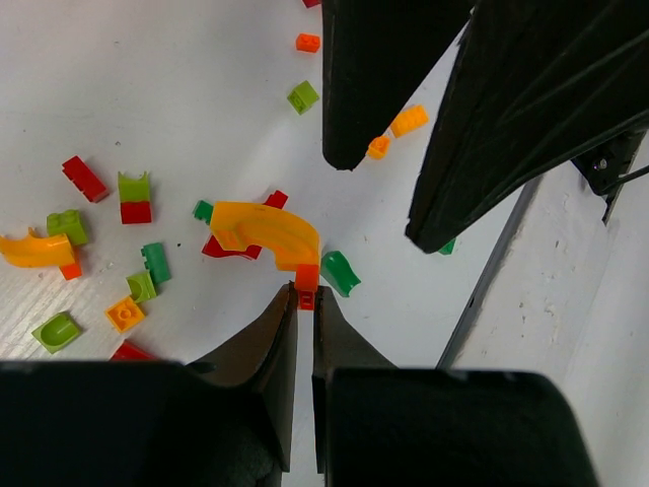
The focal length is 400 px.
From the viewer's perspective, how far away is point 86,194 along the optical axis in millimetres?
219

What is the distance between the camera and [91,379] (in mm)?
33

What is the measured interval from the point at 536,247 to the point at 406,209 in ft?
0.48

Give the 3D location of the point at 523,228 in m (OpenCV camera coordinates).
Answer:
(0.186, -0.016, 0.366)

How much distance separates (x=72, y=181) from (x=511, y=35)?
0.750ft

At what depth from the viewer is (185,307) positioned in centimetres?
24.8

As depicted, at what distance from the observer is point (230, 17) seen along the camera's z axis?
0.28 meters

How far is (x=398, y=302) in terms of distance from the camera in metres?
0.31

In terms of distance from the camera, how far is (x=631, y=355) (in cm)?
43.8

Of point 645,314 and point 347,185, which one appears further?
point 645,314

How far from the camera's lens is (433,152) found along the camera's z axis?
0.285 feet

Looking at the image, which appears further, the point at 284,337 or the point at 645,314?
the point at 645,314

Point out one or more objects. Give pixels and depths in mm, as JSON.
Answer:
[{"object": "orange curved lego", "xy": [266, 231], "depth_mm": 124}, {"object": "tabletop", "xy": [183, 91], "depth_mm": 259}]

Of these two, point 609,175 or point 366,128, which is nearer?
point 366,128

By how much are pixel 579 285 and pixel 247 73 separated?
0.37m

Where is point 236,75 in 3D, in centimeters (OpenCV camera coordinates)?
(-6.0, -11.8, 27.4)

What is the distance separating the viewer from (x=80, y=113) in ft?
0.77

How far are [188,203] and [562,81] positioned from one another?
0.22 m
